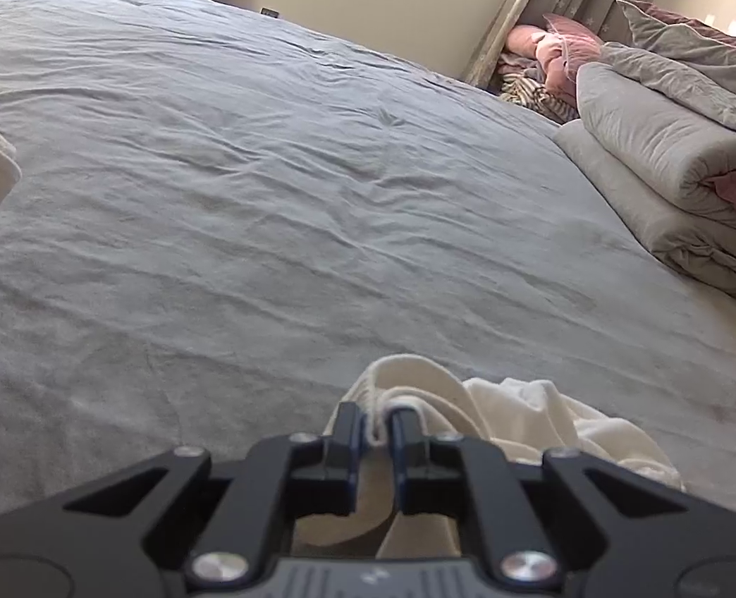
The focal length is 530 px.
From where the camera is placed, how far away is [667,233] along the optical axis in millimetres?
738

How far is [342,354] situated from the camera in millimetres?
321

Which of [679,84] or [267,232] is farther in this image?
[679,84]

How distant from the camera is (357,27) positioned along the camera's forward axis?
2.260 metres

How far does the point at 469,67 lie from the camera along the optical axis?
229.1cm

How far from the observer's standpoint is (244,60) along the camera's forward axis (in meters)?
0.833

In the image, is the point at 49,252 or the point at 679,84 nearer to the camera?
the point at 49,252

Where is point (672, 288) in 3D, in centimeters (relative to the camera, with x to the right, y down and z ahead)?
(43.0, -1.3, 65.6)

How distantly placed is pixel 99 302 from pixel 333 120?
1.651 feet

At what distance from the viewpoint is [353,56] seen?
1.187 m

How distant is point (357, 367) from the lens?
315mm

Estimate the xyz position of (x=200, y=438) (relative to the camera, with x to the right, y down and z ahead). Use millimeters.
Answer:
(-79, 66, 234)

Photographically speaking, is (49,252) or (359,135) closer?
(49,252)

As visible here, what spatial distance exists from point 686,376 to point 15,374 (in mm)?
561

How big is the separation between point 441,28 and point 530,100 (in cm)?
72.7

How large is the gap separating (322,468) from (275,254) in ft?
0.968

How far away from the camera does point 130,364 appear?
25.2 cm
